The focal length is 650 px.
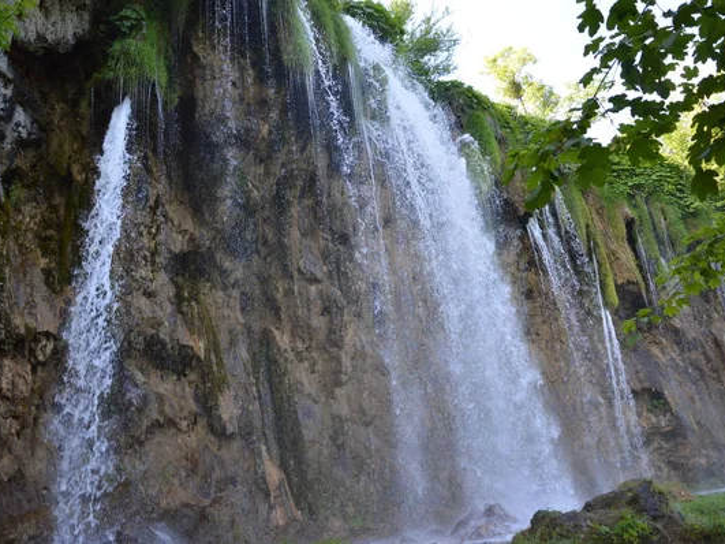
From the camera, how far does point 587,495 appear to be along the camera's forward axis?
12.9 meters

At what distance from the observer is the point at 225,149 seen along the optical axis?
10.2m

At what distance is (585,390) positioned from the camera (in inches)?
566

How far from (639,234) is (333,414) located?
1217 centimetres

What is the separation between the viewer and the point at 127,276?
8.67m

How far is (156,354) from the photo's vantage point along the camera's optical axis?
853 centimetres

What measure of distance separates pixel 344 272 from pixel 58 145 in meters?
4.80

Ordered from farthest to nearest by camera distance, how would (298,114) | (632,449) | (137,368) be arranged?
(632,449) > (298,114) > (137,368)

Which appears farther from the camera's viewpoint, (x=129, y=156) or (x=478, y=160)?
(x=478, y=160)

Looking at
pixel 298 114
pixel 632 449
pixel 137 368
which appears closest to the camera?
pixel 137 368

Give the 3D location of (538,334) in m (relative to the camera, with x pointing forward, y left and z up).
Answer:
(14.04, -3.79, -1.34)

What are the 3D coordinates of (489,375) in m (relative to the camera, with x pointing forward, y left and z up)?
(12.13, -2.36, -1.92)

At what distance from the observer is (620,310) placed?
16.3m

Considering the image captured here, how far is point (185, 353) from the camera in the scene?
28.9 feet

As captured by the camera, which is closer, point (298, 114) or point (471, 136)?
point (298, 114)

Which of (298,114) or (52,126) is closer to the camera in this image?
(52,126)

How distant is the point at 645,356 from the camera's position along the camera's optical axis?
1602cm

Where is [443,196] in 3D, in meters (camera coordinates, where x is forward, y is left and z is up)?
(13.38, -1.66, 1.56)

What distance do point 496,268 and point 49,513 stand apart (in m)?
9.52

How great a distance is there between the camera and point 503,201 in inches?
581

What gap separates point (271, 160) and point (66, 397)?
4.97m

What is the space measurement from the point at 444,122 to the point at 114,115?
324 inches

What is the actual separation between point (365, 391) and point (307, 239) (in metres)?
2.69
